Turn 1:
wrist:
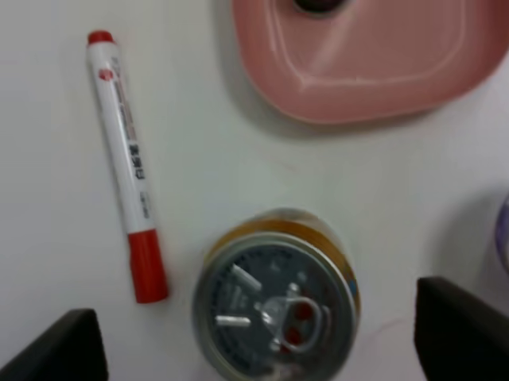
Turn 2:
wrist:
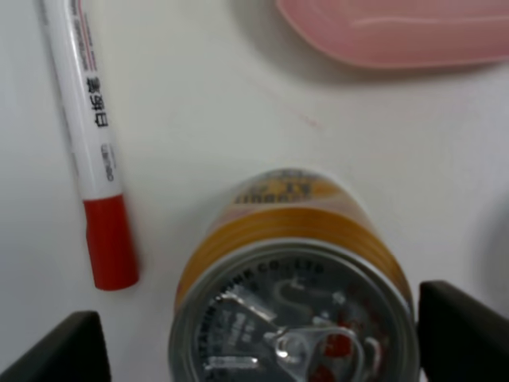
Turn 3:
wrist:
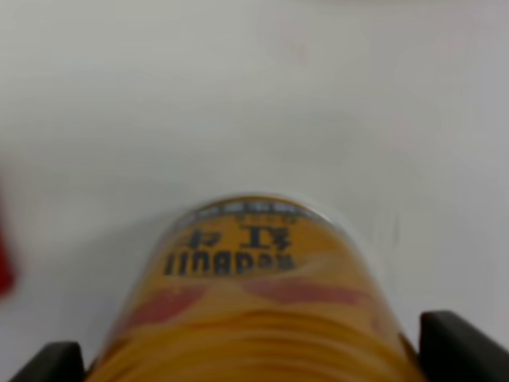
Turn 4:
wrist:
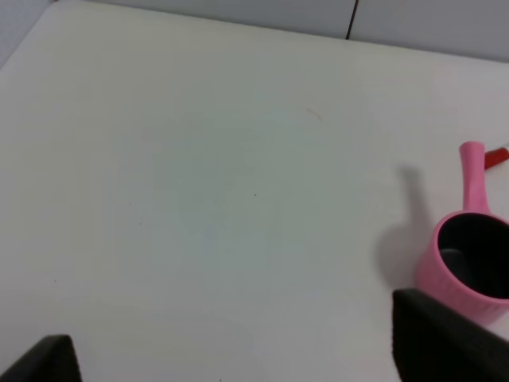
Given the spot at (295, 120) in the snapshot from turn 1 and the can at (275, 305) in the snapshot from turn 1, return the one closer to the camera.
can at (275, 305) in the snapshot from turn 1
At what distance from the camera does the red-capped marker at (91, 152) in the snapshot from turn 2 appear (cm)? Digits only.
20.2
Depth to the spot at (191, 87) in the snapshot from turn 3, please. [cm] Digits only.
16.2
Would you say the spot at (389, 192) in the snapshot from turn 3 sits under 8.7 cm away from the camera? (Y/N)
N.
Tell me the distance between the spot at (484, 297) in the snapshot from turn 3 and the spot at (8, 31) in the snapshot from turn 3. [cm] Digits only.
14.9
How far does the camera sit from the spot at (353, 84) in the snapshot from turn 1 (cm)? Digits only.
26.2
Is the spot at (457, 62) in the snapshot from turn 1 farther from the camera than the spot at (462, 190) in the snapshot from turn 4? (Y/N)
N.
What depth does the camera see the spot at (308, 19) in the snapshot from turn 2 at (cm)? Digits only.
18.7
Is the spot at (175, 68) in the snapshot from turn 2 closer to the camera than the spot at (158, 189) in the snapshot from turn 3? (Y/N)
N.
